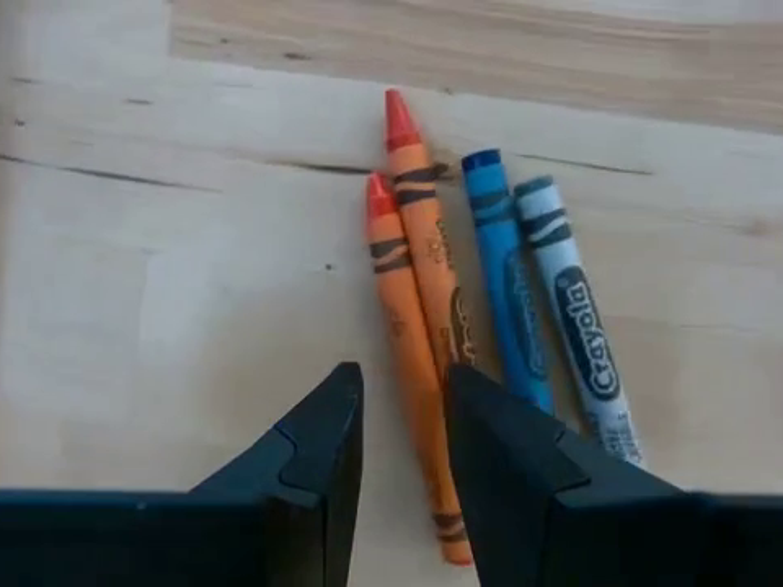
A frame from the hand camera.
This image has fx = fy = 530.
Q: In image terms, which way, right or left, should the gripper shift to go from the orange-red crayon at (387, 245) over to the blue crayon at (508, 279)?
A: right
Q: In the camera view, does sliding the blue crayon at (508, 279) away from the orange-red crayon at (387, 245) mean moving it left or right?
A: right
